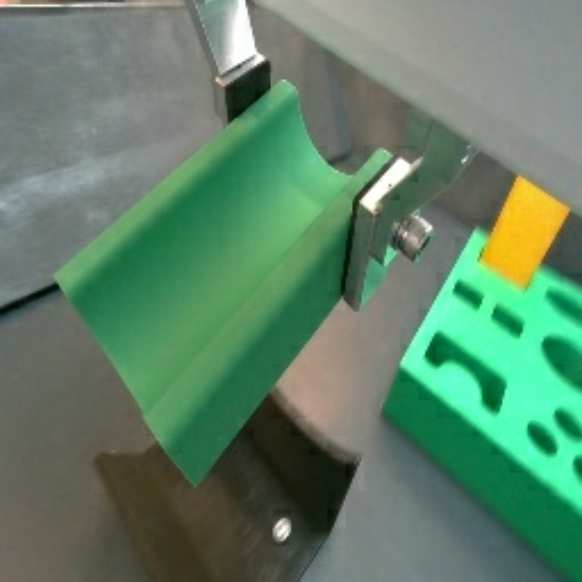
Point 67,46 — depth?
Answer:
36.8 centimetres.
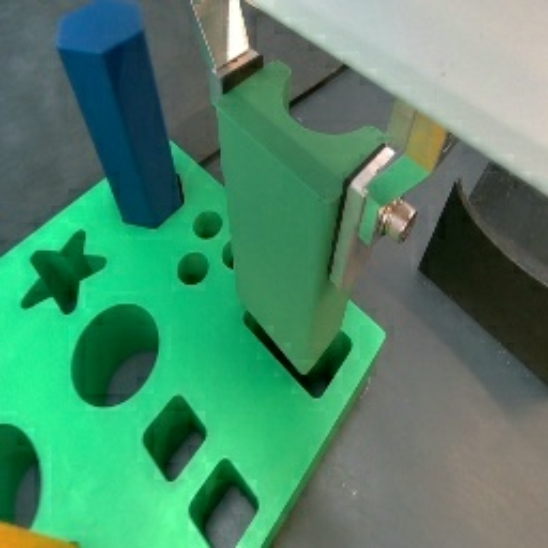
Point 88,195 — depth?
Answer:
26.6 centimetres.
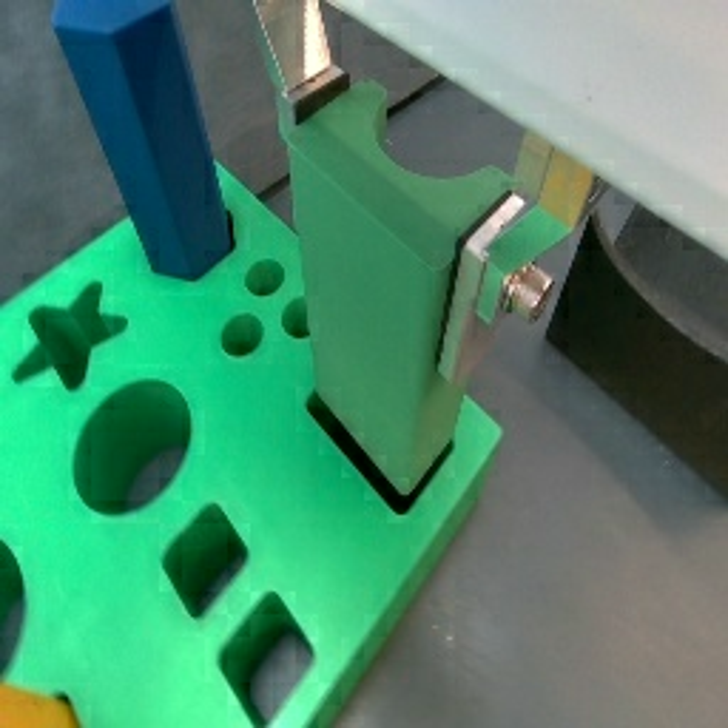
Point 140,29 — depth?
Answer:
17.3 centimetres.
